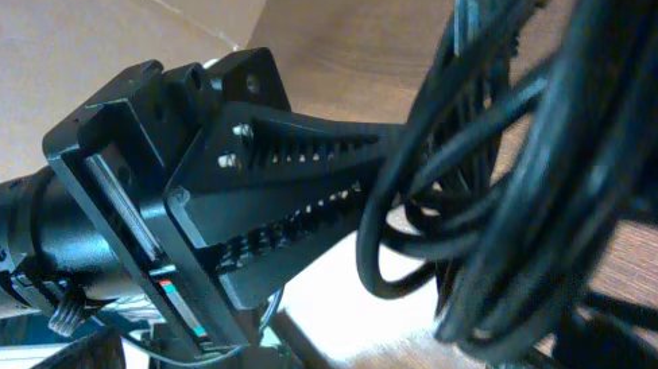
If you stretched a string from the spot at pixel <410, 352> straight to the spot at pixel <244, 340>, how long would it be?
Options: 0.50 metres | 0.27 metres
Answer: 0.27 metres
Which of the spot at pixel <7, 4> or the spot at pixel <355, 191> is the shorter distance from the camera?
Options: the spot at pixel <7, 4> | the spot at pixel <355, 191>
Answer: the spot at pixel <355, 191>
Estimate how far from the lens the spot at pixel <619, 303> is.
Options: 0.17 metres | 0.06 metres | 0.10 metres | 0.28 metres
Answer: 0.28 metres
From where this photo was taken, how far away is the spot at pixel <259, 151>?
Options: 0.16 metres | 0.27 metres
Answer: 0.16 metres
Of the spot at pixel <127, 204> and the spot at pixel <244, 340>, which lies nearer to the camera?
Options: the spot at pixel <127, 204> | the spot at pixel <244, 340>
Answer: the spot at pixel <127, 204>
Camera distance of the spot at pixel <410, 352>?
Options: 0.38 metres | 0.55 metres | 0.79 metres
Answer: 0.38 metres
